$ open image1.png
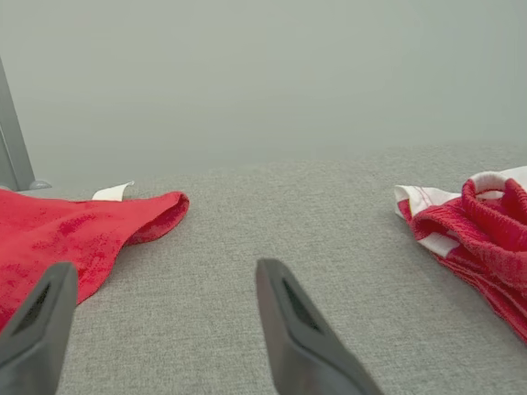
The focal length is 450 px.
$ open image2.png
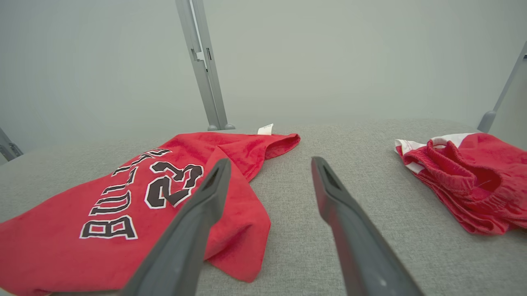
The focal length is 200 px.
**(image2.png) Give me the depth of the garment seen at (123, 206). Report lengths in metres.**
0.234 meters

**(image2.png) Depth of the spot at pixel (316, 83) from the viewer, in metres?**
0.659 meters

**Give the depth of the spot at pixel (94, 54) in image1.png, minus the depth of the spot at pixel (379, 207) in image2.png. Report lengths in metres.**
0.393 meters

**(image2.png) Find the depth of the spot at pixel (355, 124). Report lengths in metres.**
0.410 meters

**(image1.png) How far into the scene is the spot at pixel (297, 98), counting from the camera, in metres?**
0.724 meters

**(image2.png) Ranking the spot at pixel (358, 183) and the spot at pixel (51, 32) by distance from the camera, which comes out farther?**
The spot at pixel (51, 32)

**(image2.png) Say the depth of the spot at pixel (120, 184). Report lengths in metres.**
0.263 meters

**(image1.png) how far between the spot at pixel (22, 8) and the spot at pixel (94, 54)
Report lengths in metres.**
0.111 meters

